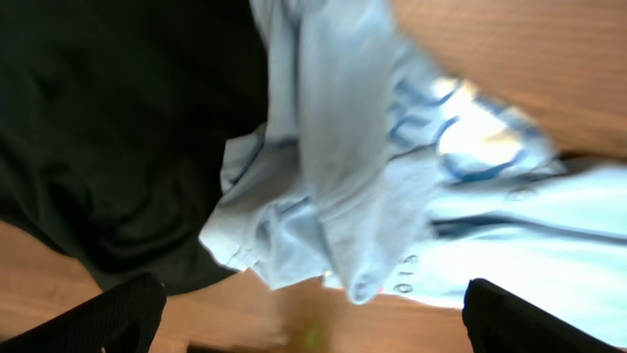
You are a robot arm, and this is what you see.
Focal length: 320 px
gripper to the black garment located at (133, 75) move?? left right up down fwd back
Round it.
4 inches left, then 2 inches up, then 5 inches forward

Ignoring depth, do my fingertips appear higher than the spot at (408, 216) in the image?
no

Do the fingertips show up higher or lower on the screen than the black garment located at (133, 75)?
lower

